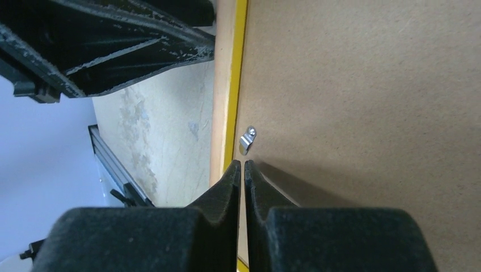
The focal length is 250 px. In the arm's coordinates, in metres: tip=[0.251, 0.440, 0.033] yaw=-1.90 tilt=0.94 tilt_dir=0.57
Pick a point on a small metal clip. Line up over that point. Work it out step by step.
Small metal clip: at (248, 138)
Where the gripper would land: (258, 158)
Error right in the picture ≈ -0.008 m
Error up in the picture ≈ 0.012 m
Picture right, in the arm's axes = (cos(yaw), sin(yaw)) = (cos(-1.90), sin(-1.90)) = (-0.323, -0.946)
Picture up, in the arm's axes = (-sin(yaw), cos(yaw)) = (0.946, -0.323)
Move = error right · picture right + error up · picture up = -0.008 · (-0.323, -0.946) + 0.012 · (0.946, -0.323) = (0.014, 0.004) m
Goal = tip + move = (0.251, 0.440) + (0.014, 0.004) = (0.265, 0.444) m
Distance to move = √(0.014² + 0.004²) = 0.015 m
Lined up before moving (within 0.02 m)? 0.015 < 0.02, so yes
